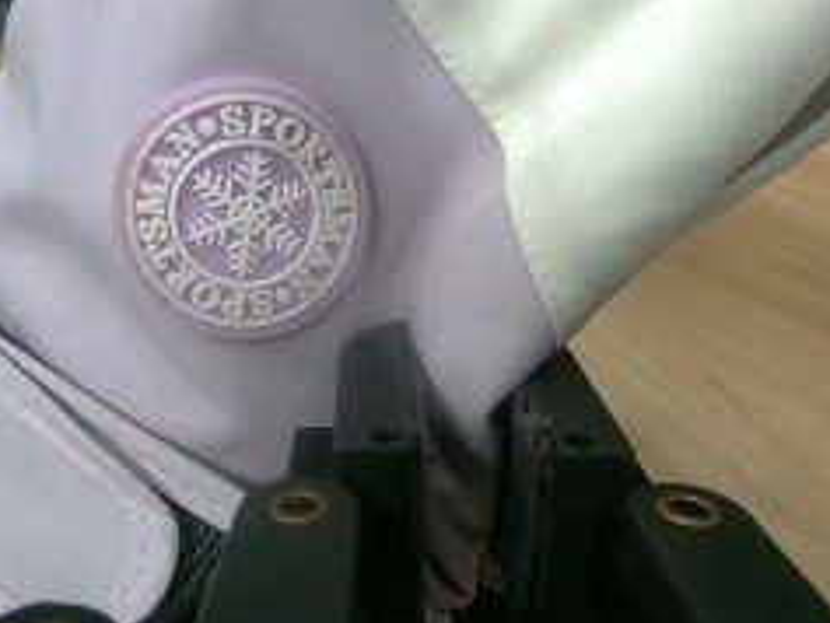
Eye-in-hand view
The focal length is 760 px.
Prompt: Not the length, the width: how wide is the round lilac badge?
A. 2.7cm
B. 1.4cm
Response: A. 2.7cm

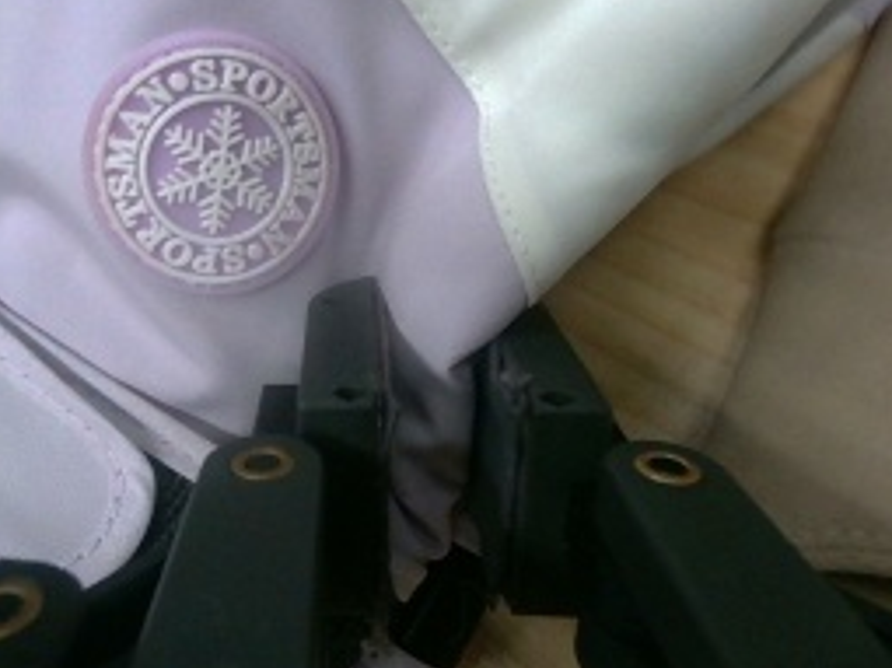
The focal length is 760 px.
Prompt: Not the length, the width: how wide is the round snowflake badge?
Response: 2.8cm

